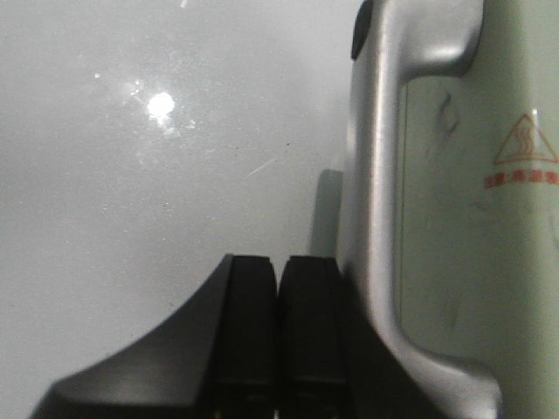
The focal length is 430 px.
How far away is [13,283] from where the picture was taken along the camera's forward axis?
0.907 ft

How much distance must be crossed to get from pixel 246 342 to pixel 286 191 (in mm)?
268

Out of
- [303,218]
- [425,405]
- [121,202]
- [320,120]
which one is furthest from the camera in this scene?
[320,120]

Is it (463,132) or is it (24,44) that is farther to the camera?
(24,44)

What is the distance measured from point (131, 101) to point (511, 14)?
0.890 ft

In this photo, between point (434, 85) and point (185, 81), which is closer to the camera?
point (434, 85)

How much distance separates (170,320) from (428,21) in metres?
0.113

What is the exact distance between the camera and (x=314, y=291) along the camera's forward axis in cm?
10.0

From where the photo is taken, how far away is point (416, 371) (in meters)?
0.102

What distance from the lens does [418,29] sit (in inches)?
5.18

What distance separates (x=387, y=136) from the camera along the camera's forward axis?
0.121 metres

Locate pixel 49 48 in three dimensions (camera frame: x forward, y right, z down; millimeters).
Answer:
(321, -170, -106)

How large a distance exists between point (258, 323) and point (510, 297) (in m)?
0.068

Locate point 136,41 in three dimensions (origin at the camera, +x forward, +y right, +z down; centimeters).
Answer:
(34.3, -11.3, -11.9)

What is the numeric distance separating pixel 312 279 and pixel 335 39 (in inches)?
13.35

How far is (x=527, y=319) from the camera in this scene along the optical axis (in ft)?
0.351

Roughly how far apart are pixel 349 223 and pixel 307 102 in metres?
0.271

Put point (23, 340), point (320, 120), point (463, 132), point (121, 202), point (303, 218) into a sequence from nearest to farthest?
point (463, 132)
point (23, 340)
point (121, 202)
point (303, 218)
point (320, 120)

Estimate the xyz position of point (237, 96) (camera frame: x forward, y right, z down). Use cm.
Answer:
(35.7, -3.6, -7.9)

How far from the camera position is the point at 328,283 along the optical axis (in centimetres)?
10.5

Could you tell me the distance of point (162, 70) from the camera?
0.344 m

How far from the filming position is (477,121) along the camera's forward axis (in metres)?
0.136

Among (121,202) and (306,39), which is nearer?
(121,202)
